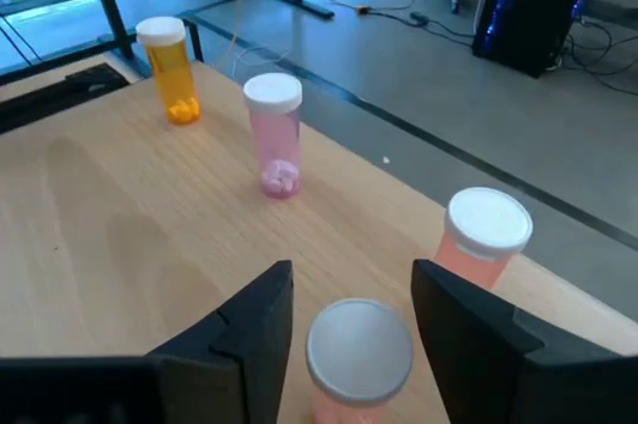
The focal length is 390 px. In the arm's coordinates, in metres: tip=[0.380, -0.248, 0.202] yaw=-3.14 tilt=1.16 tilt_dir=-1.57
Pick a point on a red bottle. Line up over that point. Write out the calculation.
Red bottle: pixel (359, 359)
Going straight down, the gripper lands at: (348, 366)
Offset right in the image ≈ -0.001 m
Offset up in the image ≈ -0.025 m
Image right, in the arm's axes = (cos(yaw), sin(yaw)) = (cos(-3.14), sin(-3.14)) = (-1.000, -0.002)
Image up, in the arm's axes = (-sin(yaw), cos(yaw)) = (0.002, -1.000)
Move = offset right × image right + offset up × image up = -0.001 × (-1.000, -0.002) + (-0.025) × (0.002, -1.000) = (0.001, 0.025) m
Target = tip + move = (0.380, -0.248) + (0.001, 0.025) = (0.381, -0.223) m
Distance to move = √(0.001² + 0.025²) = 0.025 m
Lined up before the move (within 0.02 m)? 0.025 ≥ 0.02, so no
